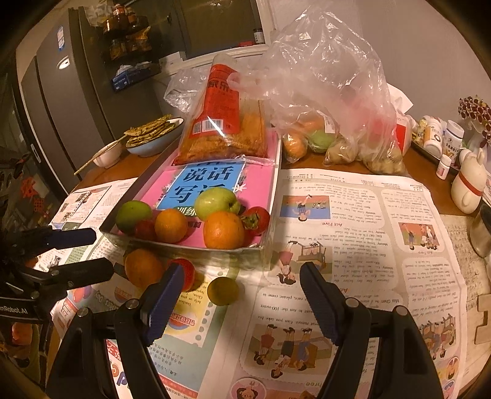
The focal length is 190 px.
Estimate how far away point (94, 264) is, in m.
0.10
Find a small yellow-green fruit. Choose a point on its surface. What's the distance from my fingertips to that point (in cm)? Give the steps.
Where the fingertips would meet: pixel (245, 266), depth ≈ 12.9 cm
Small yellow-green fruit: pixel (222, 290), depth ≈ 14.6 cm
Forward = object depth - fingertip depth = 14.6 - 12.9 = 1.7 cm
Right of the fingertips ≈ -1.8 cm
Down from the fingertips ≈ 2.6 cm
Distance = √(forward² + right² + down²) = √(1.7² + (-1.8)² + 2.6²) = 3.6 cm
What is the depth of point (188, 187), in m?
0.28
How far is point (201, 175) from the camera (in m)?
0.29
